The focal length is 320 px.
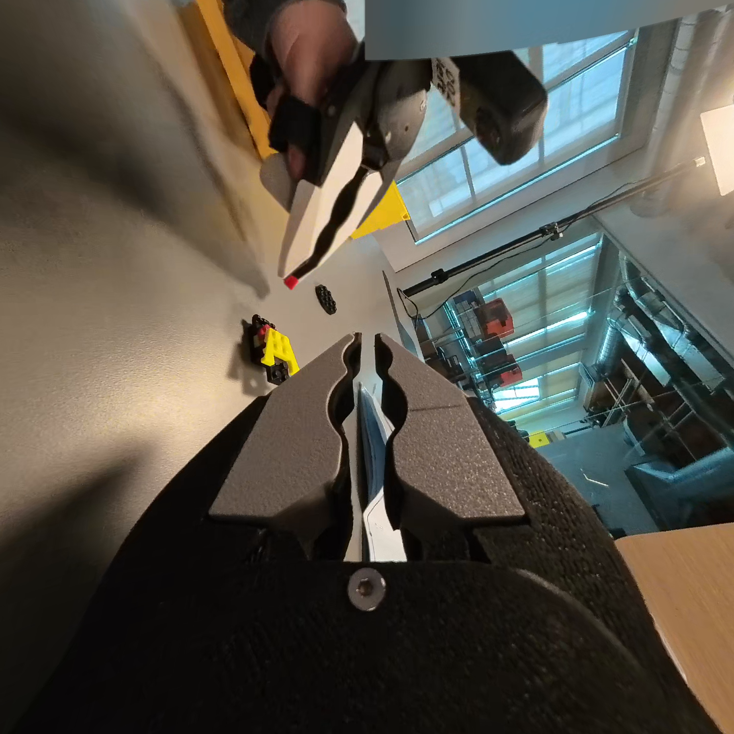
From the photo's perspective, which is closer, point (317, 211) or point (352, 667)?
point (352, 667)

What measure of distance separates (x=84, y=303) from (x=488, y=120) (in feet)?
0.707

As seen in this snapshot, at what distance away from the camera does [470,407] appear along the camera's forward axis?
92mm

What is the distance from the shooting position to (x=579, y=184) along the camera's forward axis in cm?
316.4

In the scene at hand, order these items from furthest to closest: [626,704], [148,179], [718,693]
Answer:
[718,693] > [148,179] > [626,704]

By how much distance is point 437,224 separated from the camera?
11.257ft

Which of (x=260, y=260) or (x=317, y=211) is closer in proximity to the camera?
(x=317, y=211)

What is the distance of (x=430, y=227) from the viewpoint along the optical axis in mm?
3442

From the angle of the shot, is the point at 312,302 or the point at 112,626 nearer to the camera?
the point at 112,626

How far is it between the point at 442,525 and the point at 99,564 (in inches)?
3.78

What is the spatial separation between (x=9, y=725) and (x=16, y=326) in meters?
0.094

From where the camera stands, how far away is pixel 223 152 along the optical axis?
250 mm

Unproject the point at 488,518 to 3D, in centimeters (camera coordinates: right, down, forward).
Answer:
(2.4, 3.0, 6.4)

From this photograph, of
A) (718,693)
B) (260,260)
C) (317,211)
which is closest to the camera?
(317,211)

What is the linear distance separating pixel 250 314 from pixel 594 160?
4.129m

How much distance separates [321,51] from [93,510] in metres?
0.245

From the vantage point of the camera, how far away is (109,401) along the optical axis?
0.359 feet

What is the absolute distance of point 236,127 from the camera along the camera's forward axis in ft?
0.963

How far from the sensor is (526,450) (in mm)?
78

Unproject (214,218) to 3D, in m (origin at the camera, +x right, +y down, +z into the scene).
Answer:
(-0.097, -0.095, 0.207)

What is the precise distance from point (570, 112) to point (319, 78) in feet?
12.275

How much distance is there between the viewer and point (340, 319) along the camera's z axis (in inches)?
13.81

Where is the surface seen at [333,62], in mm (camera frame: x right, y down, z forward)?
(-19, -178, 187)
